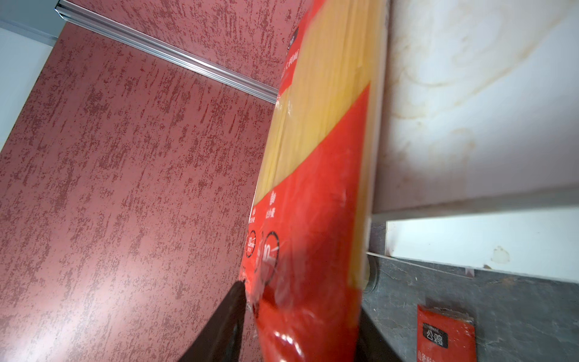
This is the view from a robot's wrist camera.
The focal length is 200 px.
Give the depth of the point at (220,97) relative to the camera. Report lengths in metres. 0.651
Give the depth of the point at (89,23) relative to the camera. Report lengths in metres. 0.553
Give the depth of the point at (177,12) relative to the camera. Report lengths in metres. 0.476
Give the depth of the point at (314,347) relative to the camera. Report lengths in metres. 0.059
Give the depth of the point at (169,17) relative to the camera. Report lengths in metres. 0.498
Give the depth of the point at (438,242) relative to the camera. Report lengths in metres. 0.222
